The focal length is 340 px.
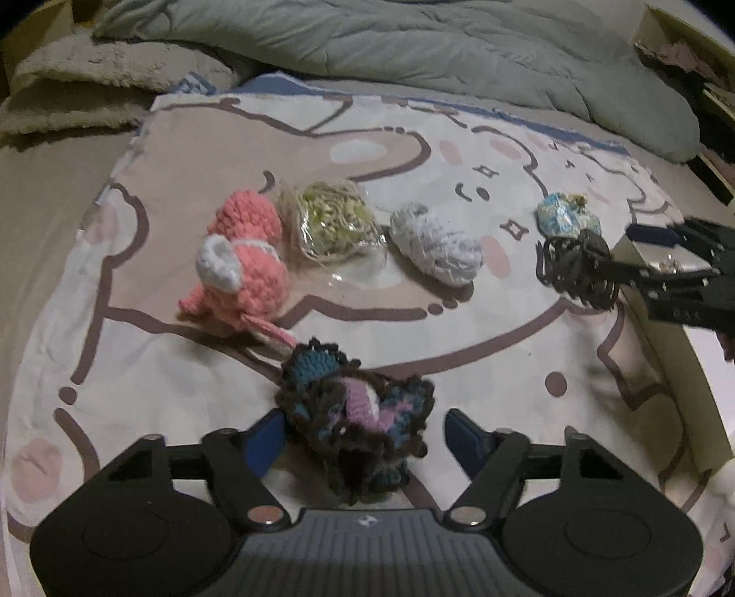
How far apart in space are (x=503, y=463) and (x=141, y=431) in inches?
7.53

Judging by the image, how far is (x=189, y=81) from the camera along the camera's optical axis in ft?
1.135

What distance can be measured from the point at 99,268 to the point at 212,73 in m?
0.409

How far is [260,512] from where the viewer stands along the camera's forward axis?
0.061 meters

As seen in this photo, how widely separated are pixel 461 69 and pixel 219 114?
1.650ft

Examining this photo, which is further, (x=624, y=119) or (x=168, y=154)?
(x=624, y=119)

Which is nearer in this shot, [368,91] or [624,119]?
[368,91]

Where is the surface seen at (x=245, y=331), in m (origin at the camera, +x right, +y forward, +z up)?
(-0.080, 0.216, 0.003)

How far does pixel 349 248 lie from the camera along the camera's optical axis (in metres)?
0.255

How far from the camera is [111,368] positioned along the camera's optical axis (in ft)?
0.584

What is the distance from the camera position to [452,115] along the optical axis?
0.418m

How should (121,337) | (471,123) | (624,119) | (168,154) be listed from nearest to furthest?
(121,337)
(168,154)
(471,123)
(624,119)

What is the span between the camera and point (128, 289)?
0.214m

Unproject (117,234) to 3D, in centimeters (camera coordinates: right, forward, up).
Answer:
(-21.0, 22.3, 8.5)

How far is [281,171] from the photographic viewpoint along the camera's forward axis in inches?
12.41

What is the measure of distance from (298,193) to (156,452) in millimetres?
233

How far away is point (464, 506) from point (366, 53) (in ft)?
2.221

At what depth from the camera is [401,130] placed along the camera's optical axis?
37.4cm

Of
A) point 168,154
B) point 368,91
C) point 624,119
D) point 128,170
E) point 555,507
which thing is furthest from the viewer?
point 624,119

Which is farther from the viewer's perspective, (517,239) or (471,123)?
(471,123)

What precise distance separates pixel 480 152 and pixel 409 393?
0.384 m

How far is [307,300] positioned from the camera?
0.798 feet

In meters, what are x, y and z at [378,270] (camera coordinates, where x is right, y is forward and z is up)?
(0.009, 0.266, 0.051)
